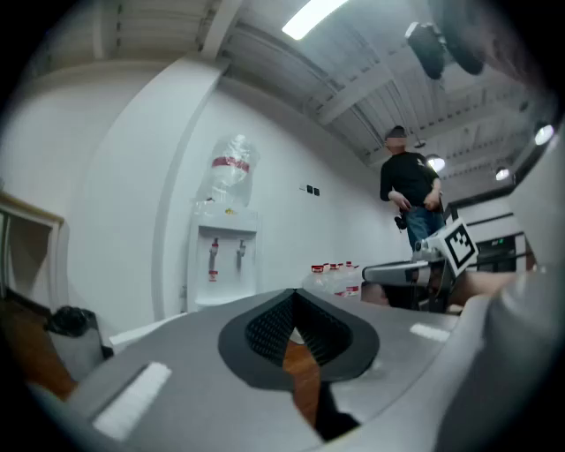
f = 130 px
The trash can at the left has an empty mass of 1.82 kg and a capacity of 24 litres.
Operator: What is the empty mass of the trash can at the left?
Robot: The empty mass of the trash can is 1.82 kg.
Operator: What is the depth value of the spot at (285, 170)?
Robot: 1.40 meters.
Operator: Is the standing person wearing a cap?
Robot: Yes, the standing person is wearing a cap.
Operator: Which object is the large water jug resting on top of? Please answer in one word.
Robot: Dispenser
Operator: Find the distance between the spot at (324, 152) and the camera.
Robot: 1.99 meters.
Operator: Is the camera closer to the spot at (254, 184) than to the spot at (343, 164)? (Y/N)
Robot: Y.
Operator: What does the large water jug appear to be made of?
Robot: Clear plastic
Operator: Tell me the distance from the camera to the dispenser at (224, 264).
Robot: 0.52 meters.
